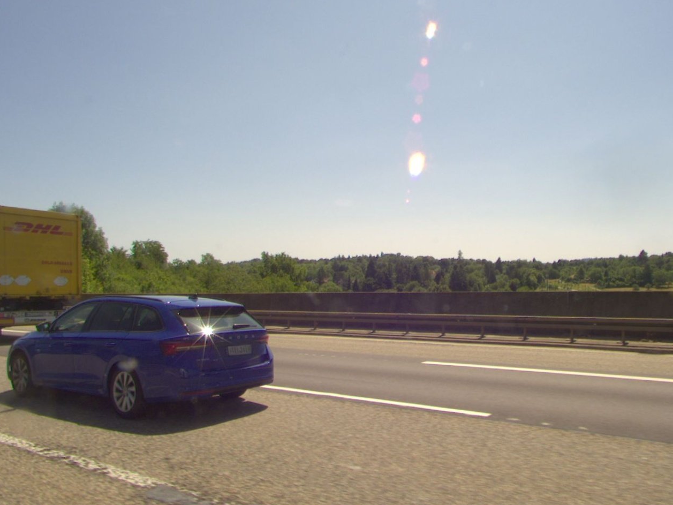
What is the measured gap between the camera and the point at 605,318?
1305cm

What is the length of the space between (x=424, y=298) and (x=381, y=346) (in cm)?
379

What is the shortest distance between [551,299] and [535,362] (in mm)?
4818

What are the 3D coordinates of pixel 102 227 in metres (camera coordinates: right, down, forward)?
(-23.37, -2.31, 56.16)

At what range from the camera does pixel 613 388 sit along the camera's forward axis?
776cm

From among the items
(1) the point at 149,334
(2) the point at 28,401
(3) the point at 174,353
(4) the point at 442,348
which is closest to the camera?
(3) the point at 174,353

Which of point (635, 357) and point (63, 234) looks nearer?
point (635, 357)

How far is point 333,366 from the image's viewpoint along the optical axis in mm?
10823

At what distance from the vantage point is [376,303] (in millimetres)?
19063

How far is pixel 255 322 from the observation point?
22.5 feet

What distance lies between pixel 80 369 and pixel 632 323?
40.0 ft

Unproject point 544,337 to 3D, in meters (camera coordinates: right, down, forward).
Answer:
(6.10, 2.40, 14.77)

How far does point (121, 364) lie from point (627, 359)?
1036 cm

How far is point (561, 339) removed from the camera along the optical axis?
1421 centimetres

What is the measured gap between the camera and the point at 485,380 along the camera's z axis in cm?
878

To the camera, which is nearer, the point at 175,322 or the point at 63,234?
the point at 175,322

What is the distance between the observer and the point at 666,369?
961cm

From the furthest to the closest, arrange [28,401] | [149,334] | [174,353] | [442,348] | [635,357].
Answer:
[442,348] > [635,357] > [28,401] > [149,334] > [174,353]

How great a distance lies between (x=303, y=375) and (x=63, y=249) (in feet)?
40.1

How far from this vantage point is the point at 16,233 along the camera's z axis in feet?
57.0

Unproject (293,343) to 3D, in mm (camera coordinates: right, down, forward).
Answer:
(-1265, 2634, 15913)

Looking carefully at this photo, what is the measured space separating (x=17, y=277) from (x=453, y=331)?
541 inches

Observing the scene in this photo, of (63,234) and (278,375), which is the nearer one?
(278,375)
